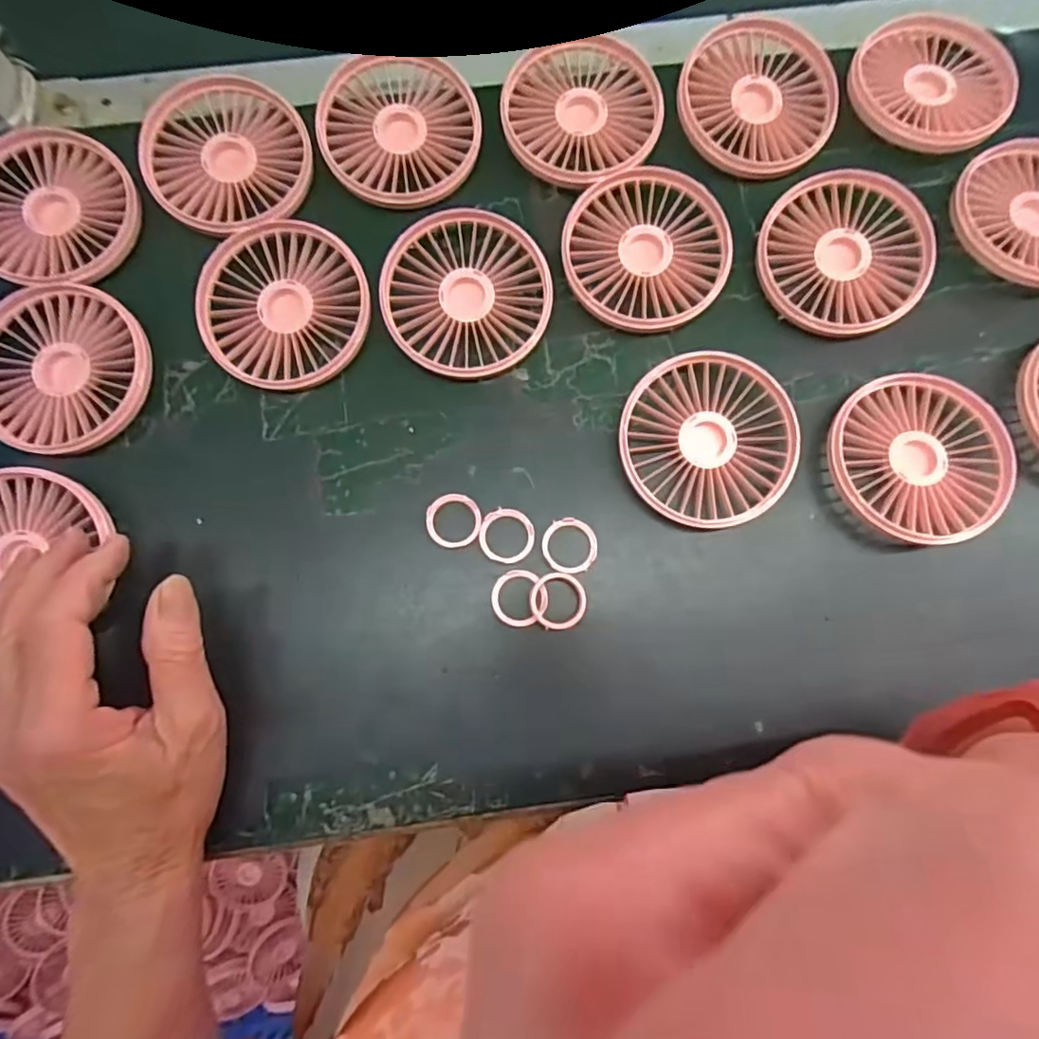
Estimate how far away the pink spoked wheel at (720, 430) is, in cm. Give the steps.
Edges: (618, 441), (801, 441)
Physical size ≈ 9.4 cm
Size in the image = 801 - 618 = 183 px
Focal length ≈ 600 px
Depth = focal length × physical size / size in the image = 600 × 9.4 / 183 = 30.8 cm
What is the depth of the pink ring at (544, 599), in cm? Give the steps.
Edges: (557, 572), (557, 631)
Physical size ≈ 2.9 cm
Size in the image = 631 - 572 = 59 px
Depth = focal length × physical size / size in the image = 600 × 2.9 / 59 = 29.5 cm
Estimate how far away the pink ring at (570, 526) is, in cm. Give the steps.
Edges: (569, 517), (569, 574)
Physical size ≈ 2.9 cm
Size in the image = 574 - 517 = 57 px
Depth = focal length × physical size / size in the image = 600 × 2.9 / 57 = 30.5 cm
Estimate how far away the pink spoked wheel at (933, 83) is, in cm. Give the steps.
Edges: (847, 83), (1019, 83)
Physical size ≈ 9.7 cm
Size in the image = 1019 - 847 = 172 px
Depth = focal length × physical size / size in the image = 600 × 9.7 / 172 = 33.8 cm
